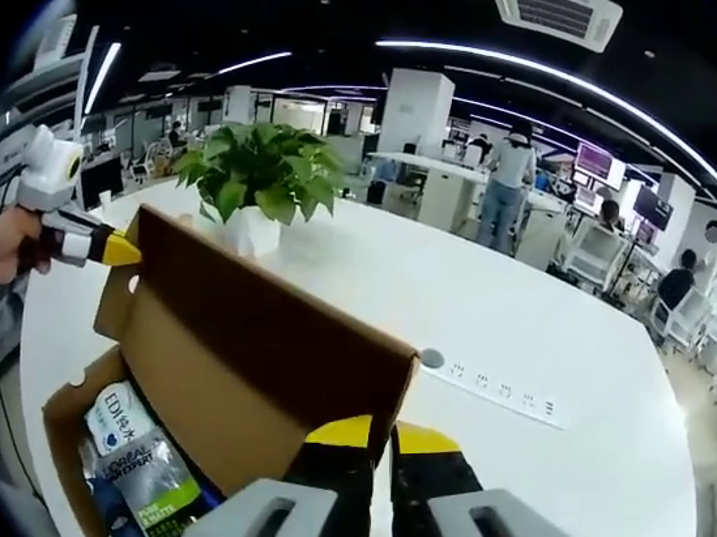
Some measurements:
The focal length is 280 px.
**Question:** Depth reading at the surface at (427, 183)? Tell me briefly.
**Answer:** Approximately 2937 mm.

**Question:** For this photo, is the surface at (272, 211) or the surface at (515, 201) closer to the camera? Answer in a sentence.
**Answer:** The nearer one is the surface at (272, 211).

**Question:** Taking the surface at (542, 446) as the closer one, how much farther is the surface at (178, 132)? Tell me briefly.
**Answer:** Roughly 4202 mm farther from the camera.

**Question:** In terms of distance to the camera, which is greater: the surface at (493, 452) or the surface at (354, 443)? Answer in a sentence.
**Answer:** I think the surface at (493, 452).

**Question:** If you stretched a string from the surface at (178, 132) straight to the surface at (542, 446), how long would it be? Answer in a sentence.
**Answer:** My estimate is 6735 mm.

